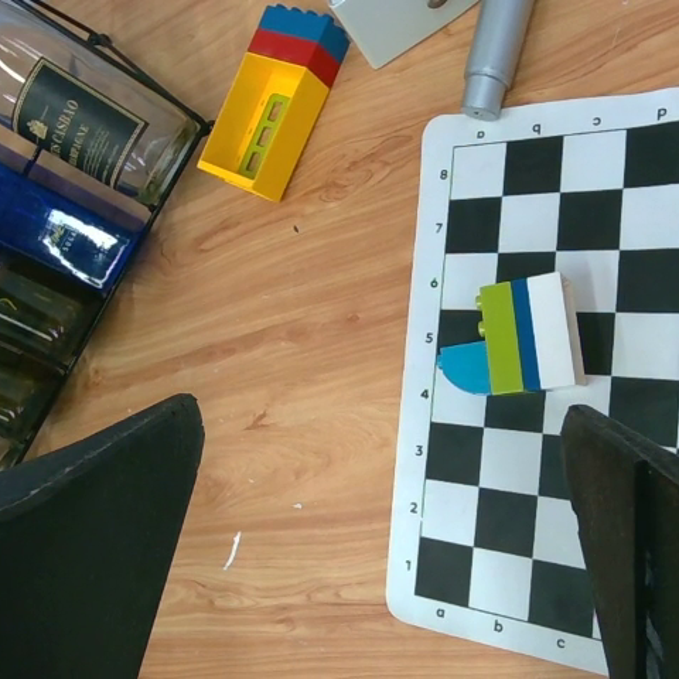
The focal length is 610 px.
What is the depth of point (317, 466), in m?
0.434
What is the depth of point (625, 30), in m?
0.366
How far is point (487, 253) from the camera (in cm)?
39.1
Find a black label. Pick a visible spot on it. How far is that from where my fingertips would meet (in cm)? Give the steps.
Where the fingertips would meet: pixel (378, 409), depth ≈ 14.9 cm
Black label: pixel (70, 119), depth ≈ 43.4 cm
Ahead = object depth - fingertip depth = 43.4 - 14.9 = 28.5 cm
Right of the fingertips ≈ -23.4 cm
Down from the fingertips ≈ -17.4 cm
Total distance = √(ahead² + right² + down²) = √(28.5² + (-23.4)² + (-17.4)²) = 40.8 cm
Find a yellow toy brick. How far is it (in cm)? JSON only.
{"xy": [273, 105], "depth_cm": 48.5}
